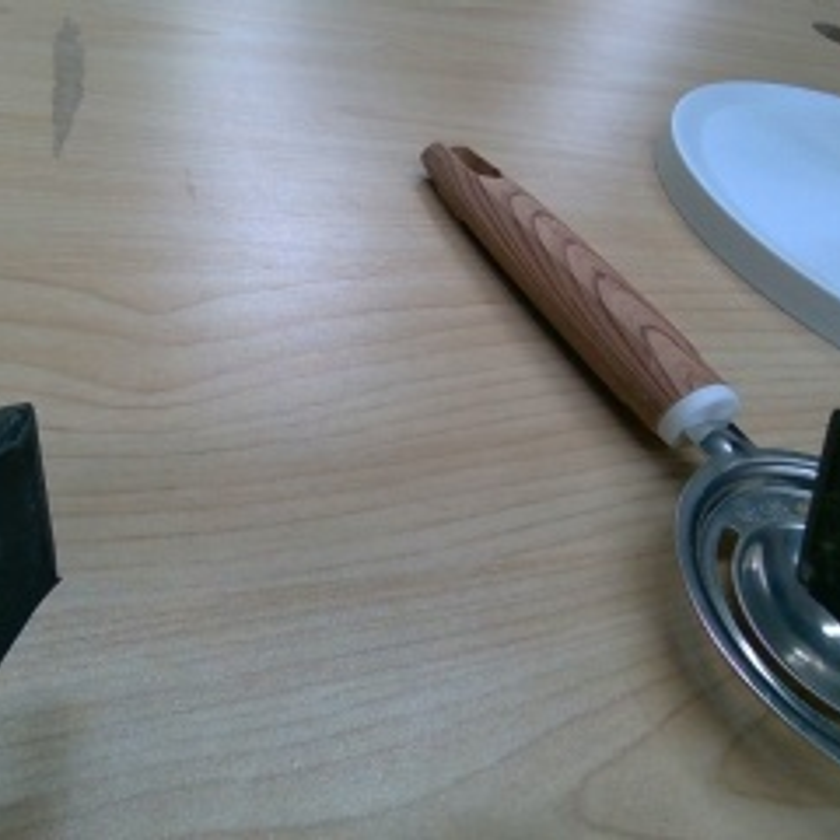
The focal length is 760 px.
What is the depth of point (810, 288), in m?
0.223
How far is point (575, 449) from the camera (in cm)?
17.0
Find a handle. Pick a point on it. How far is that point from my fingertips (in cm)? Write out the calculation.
Where the fingertips would meet: at (414, 433), depth ≈ 11.2 cm
Handle: at (617, 330), depth ≈ 17.7 cm
Forward = object depth - fingertip depth = 17.7 - 11.2 = 6.5 cm
Right of the fingertips ≈ 5.3 cm
Down from the fingertips ≈ -2.3 cm
Total distance = √(forward² + right² + down²) = √(6.5² + 5.3² + (-2.3)²) = 8.7 cm
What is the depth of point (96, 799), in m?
0.103
